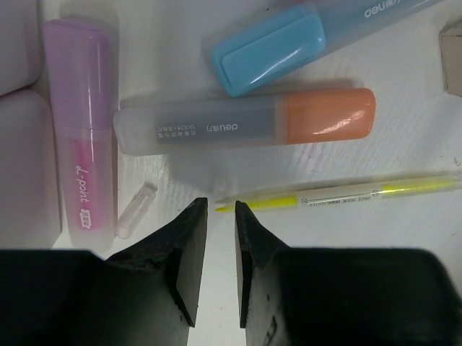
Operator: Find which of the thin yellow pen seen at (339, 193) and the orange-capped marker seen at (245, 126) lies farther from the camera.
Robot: thin yellow pen
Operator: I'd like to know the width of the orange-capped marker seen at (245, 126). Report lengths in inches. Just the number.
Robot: 0.9
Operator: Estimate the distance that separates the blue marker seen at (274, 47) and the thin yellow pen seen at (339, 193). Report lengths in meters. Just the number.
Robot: 0.092
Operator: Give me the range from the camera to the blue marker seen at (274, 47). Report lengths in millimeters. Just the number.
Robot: 110
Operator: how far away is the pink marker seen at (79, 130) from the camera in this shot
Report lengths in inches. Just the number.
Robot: 4.8
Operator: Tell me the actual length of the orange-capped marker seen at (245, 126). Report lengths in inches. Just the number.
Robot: 4.6
